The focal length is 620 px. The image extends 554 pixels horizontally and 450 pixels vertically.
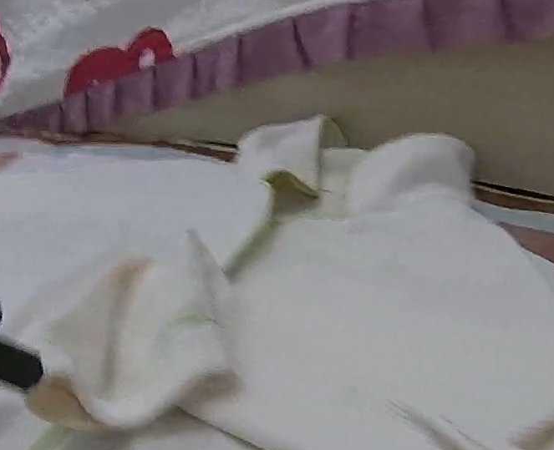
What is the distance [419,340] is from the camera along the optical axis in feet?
1.039

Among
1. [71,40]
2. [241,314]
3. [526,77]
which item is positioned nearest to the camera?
[241,314]

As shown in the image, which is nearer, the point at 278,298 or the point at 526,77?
the point at 278,298

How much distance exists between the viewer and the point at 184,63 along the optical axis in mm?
601

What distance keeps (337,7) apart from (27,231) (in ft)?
0.996

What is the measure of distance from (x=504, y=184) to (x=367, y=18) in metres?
0.174

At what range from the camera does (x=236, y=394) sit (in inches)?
11.59

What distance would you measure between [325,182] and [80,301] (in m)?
0.240

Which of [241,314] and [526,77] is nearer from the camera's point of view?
[241,314]

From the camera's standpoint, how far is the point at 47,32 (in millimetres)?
695

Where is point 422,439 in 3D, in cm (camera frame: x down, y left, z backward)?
(9.0, -6.0, -24.6)

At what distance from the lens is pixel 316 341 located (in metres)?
0.324

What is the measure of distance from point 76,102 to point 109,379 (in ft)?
1.579

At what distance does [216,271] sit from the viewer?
1.236 ft

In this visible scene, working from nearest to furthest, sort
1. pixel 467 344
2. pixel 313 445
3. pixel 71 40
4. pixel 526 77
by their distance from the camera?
pixel 313 445 → pixel 467 344 → pixel 526 77 → pixel 71 40

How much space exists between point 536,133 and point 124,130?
0.437 metres

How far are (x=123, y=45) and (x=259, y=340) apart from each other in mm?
428

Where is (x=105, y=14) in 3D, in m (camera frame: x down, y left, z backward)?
(-0.230, 0.191, -0.632)

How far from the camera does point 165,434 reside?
27.9 cm

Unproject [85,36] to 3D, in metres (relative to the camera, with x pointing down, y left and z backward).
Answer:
(-0.217, 0.221, -0.661)

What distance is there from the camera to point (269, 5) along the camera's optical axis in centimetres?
52.4

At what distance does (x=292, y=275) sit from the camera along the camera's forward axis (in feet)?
1.265

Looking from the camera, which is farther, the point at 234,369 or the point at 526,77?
the point at 526,77
